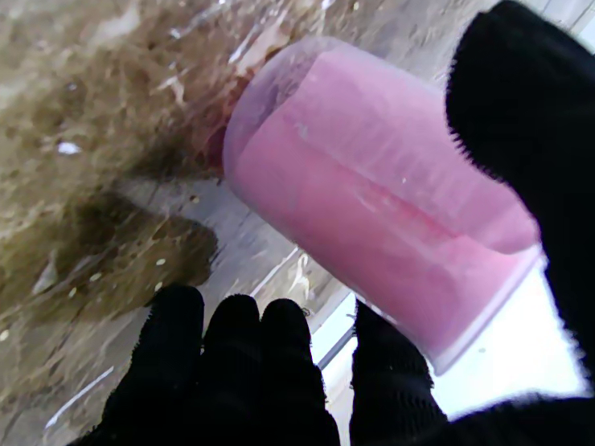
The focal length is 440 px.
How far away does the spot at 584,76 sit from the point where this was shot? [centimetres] That's 6.5 centimetres.
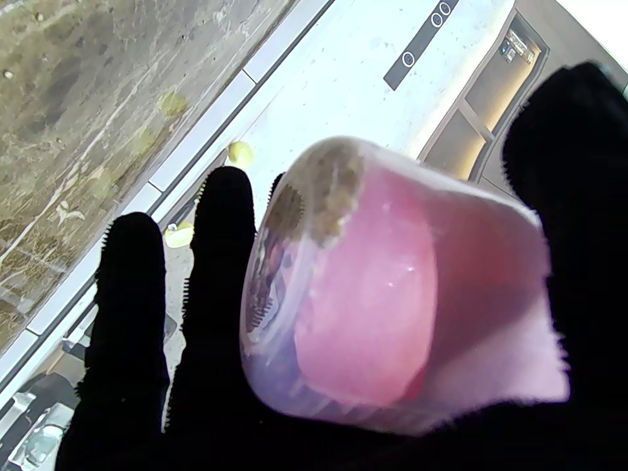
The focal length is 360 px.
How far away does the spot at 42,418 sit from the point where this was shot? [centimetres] That's 45.6 centimetres.
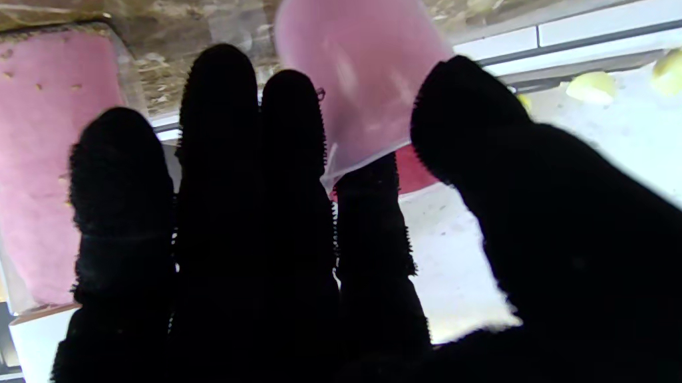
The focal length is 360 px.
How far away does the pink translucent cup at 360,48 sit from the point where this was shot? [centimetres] That's 12.6 centimetres.
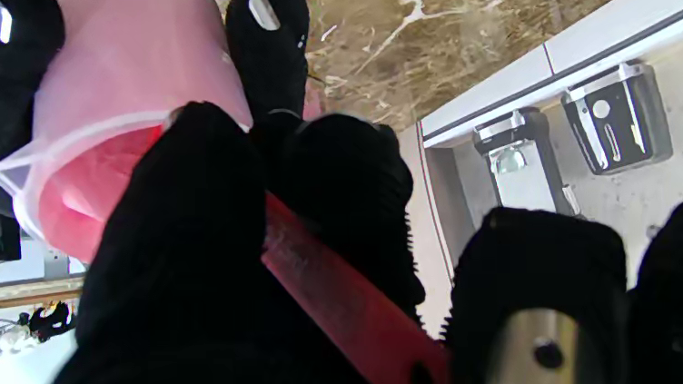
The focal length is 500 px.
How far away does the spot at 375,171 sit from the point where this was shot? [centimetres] That's 9.0 centimetres.
